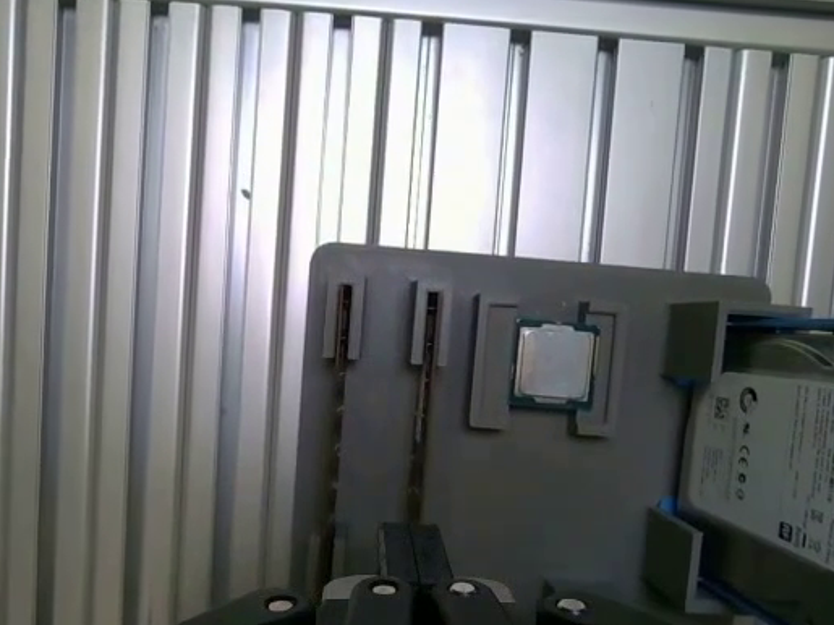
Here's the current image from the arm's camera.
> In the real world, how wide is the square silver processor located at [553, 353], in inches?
1.3in
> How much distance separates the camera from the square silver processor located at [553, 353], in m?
0.270m
